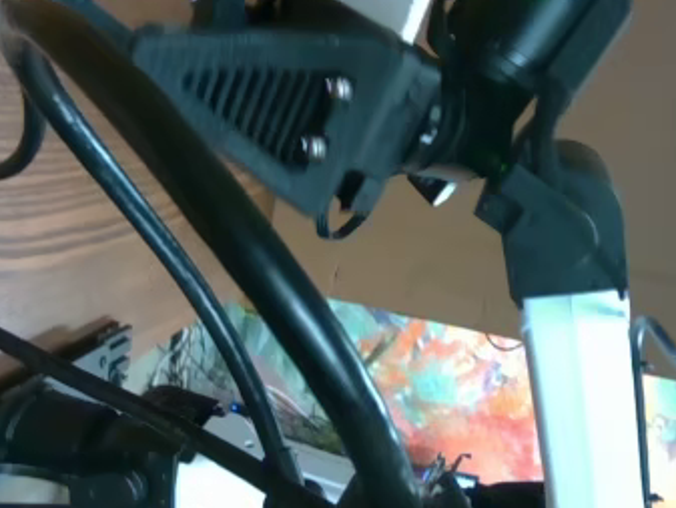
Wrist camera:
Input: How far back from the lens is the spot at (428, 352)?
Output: 251.6 centimetres
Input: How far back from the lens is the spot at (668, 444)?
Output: 243.2 centimetres
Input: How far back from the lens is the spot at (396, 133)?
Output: 23.2 centimetres
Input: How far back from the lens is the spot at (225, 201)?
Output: 7.4 centimetres
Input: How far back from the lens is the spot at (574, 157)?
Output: 31.3 centimetres
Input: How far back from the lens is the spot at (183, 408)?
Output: 47.8 centimetres
